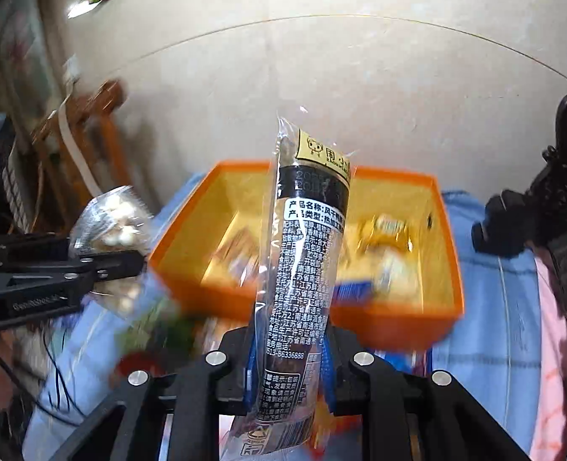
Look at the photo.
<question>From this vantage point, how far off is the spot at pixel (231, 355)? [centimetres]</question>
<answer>Estimated at 7.9cm.</answer>
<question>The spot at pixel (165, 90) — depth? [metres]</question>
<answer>About 0.456m.</answer>
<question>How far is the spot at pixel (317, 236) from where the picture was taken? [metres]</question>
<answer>The depth is 0.092m.</answer>
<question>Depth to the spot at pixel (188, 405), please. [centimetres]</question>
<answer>Approximately 5.3cm.</answer>
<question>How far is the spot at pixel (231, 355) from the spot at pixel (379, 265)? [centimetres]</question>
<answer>roughly 30.2cm</answer>
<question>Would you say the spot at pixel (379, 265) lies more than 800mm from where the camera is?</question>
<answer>No.</answer>
